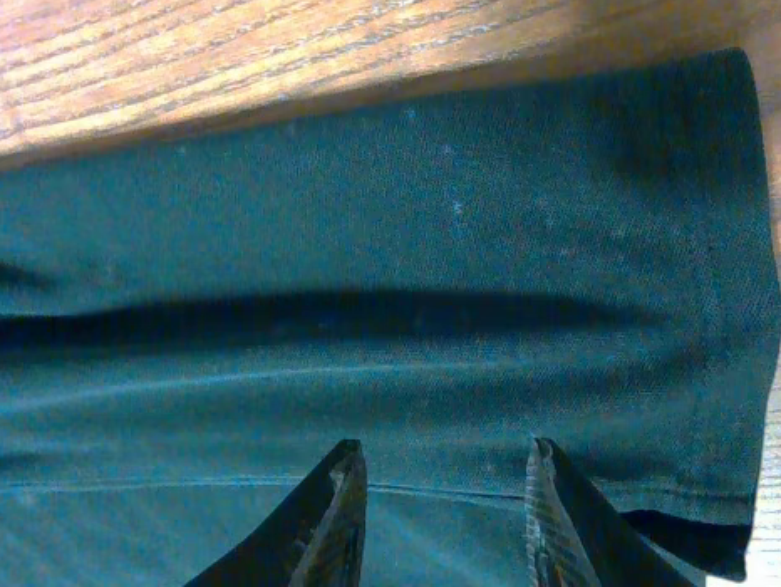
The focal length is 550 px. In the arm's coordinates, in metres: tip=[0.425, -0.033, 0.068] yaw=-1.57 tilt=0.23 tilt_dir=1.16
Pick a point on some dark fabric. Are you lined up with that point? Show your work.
Dark fabric: at (436, 277)
Going straight down, the gripper lands at: (500, 318)
Offset right in the picture ≈ -0.020 m
Offset up in the picture ≈ 0.011 m
Picture right, in the arm's axes = (cos(yaw), sin(yaw)) = (cos(-1.57), sin(-1.57)) = (0.001, -1.000)
Picture up, in the arm's axes = (-sin(yaw), cos(yaw)) = (1.000, 0.001)
Move = offset right · picture right + offset up · picture up = -0.020 · (0.001, -1.000) + 0.011 · (1.000, 0.001) = (0.011, 0.020) m
Goal = tip + move = (0.425, -0.033) + (0.011, 0.020) = (0.436, -0.013) m
Distance to move = √(0.011² + 0.020²) = 0.023 m
Lined up (within 0.02 m)? 0.023 ≥ 0.02, so no
